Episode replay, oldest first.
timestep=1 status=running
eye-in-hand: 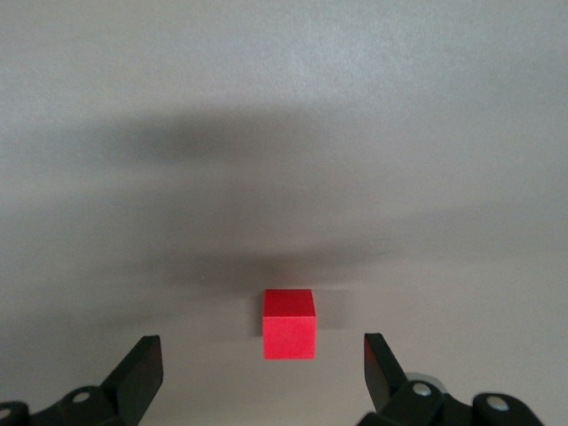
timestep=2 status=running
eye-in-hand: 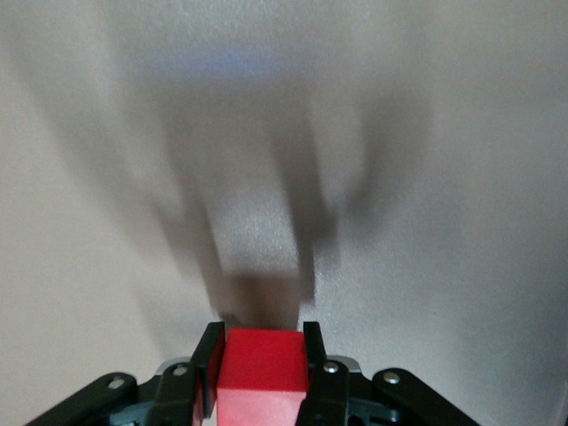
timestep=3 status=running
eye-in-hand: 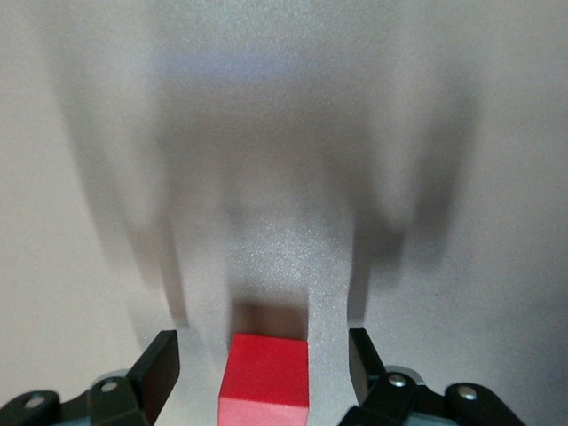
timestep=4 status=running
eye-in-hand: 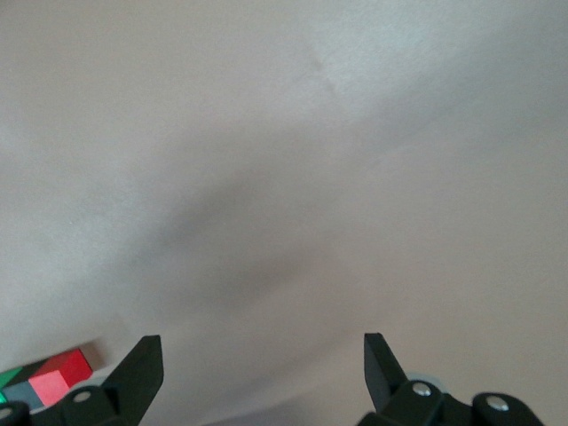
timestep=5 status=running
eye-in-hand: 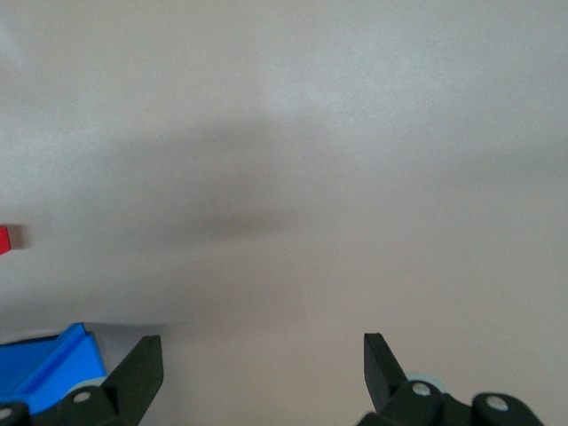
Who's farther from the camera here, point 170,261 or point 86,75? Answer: Point 170,261
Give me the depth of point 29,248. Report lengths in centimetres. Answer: About 47.3 cm
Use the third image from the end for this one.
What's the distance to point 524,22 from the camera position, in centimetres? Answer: About 10.8 cm
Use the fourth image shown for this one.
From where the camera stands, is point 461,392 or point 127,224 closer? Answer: Point 127,224
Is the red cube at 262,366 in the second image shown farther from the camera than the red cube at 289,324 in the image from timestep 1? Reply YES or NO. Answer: NO
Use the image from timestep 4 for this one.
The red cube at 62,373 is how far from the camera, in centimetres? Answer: About 34.6 cm
